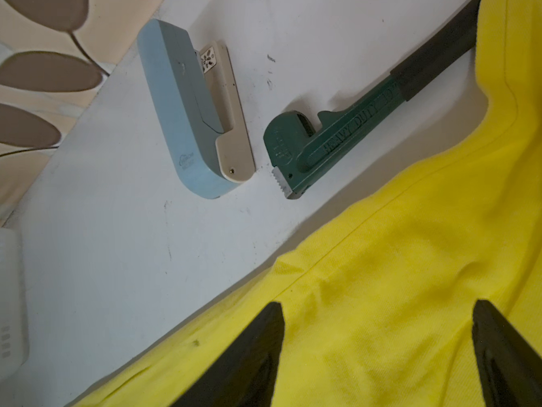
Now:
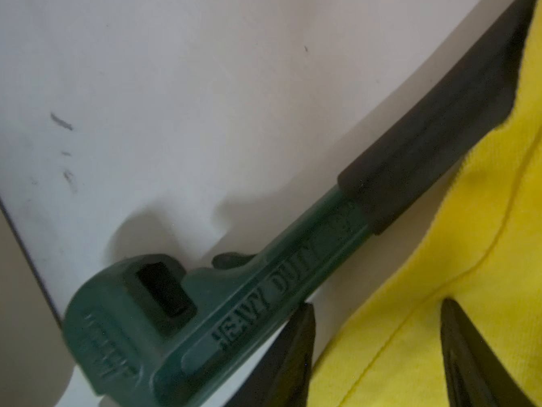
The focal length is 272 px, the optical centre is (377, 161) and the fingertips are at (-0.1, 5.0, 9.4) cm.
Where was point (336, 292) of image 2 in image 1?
[383, 138]
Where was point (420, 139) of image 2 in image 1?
[427, 52]
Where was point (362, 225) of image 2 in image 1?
[398, 93]
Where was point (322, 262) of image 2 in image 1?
[377, 110]
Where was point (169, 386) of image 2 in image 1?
[302, 164]
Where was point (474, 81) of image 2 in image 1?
[452, 26]
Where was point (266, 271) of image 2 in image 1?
[352, 114]
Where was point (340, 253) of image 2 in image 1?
[386, 105]
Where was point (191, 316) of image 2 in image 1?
[316, 134]
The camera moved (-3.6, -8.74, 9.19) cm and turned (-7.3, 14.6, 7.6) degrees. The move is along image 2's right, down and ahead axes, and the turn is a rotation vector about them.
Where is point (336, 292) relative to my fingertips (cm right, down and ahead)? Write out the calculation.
Same point in image 1: (383, 138)
Lens distortion: small
With the camera's turn undone = (383, 138) rotated by (7.3, -14.6, -7.6) degrees = (306, 105)
Parallax in y = 105 - 292 = -187 px
Pixels from centre = 105 - 161 = -56 px
Depth = (focal length * move down - pixels from centre * move ahead) / parallax = (272 * (-8.74) - (-56) * 9.19) / (-187) = (-2377.28 - (-514.64)) / (-187) = -1862.64 / (-187) = 10.0 cm
Right of the camera ~ -1.5 cm
Down from the camera ~ 4.5 cm
From the fingertips = (right, down, depth) - fingertips = (-1.5, 4.5, 10.0) - (-0.1, 5.0, 9.4) = (-1.4, -0.5, 0.6) cm
Would the fingertips close on that exact spot? maybe
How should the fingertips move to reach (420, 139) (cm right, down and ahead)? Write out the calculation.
Same point in image 1: (427, 52)
Lens distortion: small, but non-square pixels can throw off triangulation
Depth ~ 8.5 cm
Right of the camera = (x - centre x) * depth / focal length = (420 - 377) * 8.5 / 272 = 1.3 cm
Down from the camera = (y - centre y) * depth / focal length = (139 - 161) * 8.5 / 272 = -0.7 cm
From the fingertips = (right, down, depth) - fingertips = (1.3, -0.7, 8.5) - (-0.1, 5.0, 9.4) = (1.4, -5.7, -0.9) cm
Would the fingertips close on that exact spot? no
